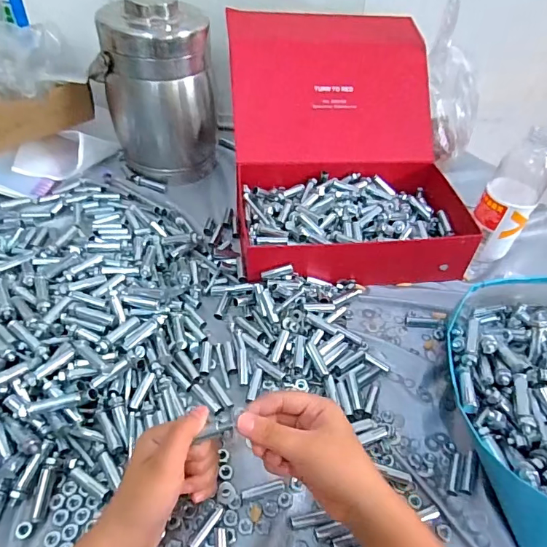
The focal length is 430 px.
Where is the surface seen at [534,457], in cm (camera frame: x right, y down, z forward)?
(21.8, 15.4, 34.2)

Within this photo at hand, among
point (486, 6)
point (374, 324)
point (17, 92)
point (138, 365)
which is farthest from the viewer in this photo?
point (486, 6)

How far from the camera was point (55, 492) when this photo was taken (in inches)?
14.30

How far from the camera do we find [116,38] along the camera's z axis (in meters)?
0.579

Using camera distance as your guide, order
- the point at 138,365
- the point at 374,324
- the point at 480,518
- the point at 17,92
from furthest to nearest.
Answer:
the point at 17,92 > the point at 374,324 > the point at 138,365 > the point at 480,518

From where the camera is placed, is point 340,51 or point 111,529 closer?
point 111,529

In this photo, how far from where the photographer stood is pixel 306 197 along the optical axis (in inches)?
24.28

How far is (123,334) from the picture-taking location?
0.452m

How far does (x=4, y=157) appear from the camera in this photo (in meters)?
0.651

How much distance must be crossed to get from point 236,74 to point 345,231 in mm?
277

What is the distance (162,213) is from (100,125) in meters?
0.218

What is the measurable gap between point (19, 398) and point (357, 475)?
0.317 metres

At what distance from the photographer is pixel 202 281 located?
532 mm

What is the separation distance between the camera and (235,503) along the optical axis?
14.39 inches

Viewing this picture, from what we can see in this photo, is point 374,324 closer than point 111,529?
No

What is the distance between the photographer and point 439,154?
0.736 metres

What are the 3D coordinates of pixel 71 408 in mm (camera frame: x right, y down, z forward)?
(-189, 128, 397)

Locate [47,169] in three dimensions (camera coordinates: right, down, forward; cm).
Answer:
(-34.7, -15.8, 67.8)

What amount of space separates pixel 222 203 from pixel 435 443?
0.448 m

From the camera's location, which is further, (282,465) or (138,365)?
(138,365)

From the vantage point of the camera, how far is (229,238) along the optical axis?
1.984 feet

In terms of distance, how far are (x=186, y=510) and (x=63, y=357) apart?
19.1 centimetres

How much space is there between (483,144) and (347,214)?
0.597m
